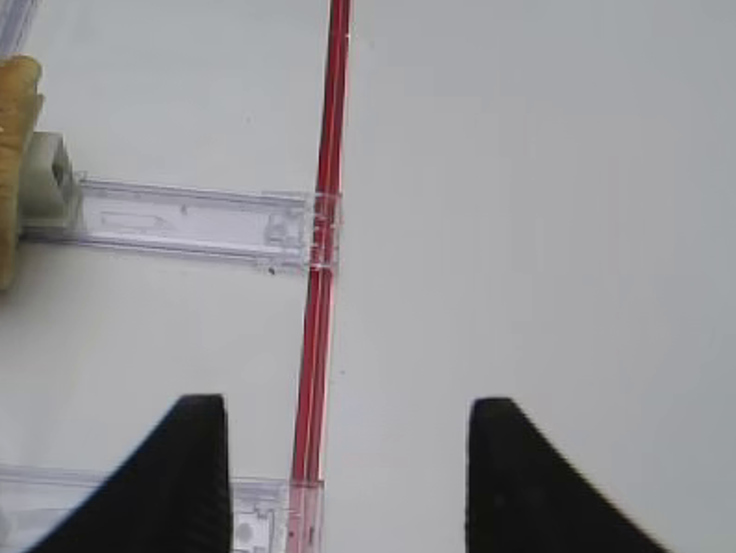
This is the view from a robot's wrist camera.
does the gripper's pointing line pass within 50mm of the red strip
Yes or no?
no
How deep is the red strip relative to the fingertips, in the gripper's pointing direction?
223mm
